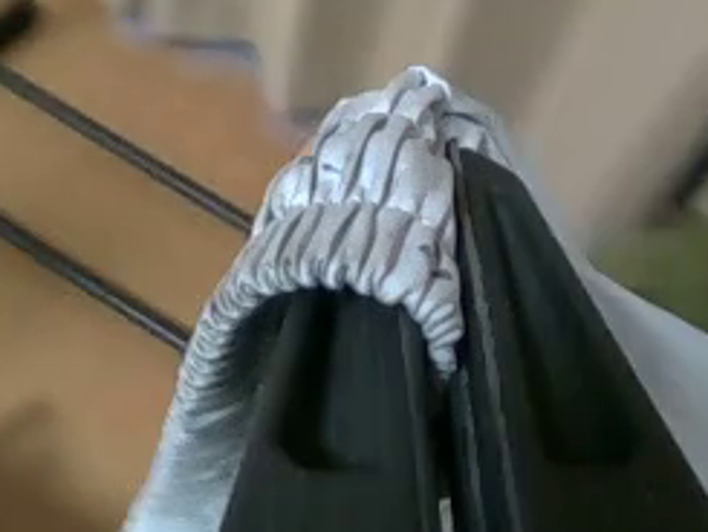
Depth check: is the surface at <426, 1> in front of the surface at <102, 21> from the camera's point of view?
yes

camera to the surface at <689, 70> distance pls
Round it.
roughly 33 inches

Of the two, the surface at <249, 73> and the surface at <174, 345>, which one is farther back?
the surface at <249, 73>

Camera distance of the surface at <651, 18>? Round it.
roughly 32 inches

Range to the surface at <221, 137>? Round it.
roughly 41 inches

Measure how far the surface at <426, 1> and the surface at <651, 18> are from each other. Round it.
roughly 9 inches

